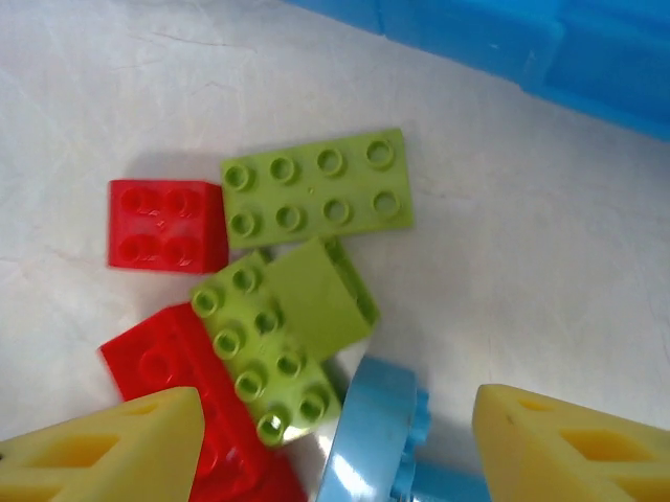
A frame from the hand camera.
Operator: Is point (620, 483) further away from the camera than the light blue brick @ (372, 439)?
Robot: No.
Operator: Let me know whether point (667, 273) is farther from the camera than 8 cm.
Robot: Yes.
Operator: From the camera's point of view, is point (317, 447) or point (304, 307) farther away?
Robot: Point (317, 447).
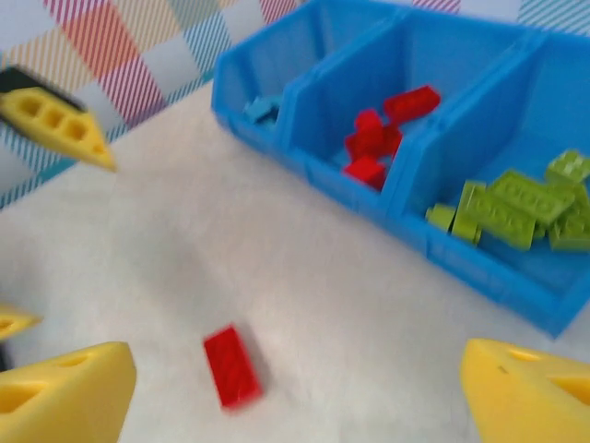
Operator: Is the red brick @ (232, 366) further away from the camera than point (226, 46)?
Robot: No.
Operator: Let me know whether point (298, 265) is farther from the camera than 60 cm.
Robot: No.
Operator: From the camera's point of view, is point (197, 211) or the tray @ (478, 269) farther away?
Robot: Point (197, 211).
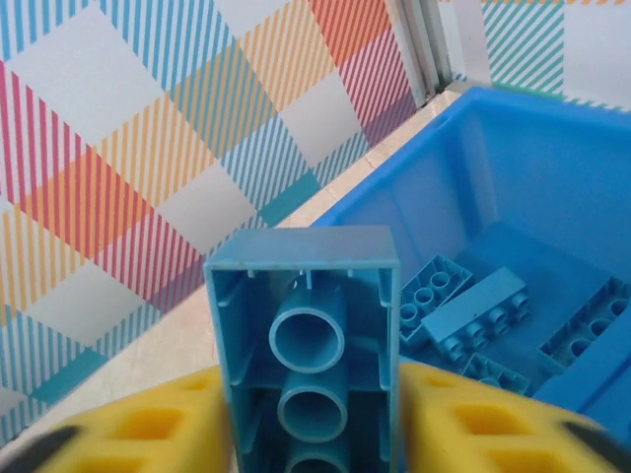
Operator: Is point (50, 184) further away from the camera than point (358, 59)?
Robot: No.
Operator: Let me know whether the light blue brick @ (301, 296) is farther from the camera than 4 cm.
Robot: Yes.
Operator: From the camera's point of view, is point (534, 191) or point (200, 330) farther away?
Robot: Point (200, 330).
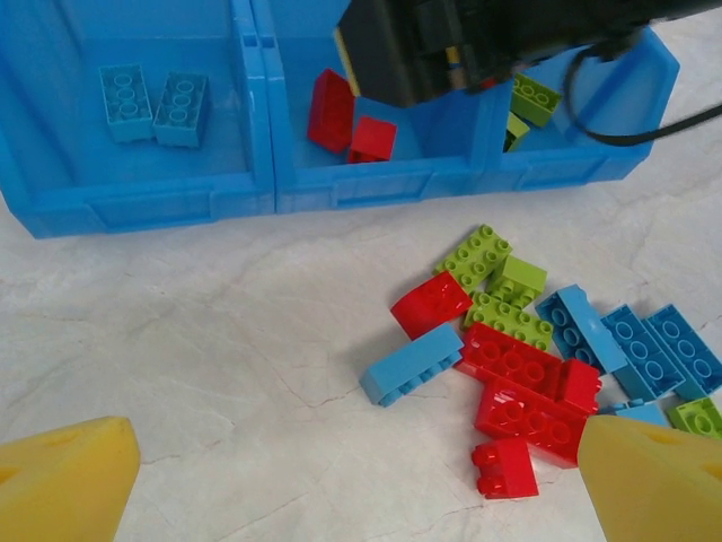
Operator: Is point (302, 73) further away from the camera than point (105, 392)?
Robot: Yes.
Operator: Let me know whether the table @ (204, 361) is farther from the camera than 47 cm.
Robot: No.
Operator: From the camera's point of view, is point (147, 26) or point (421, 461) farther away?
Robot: Point (147, 26).
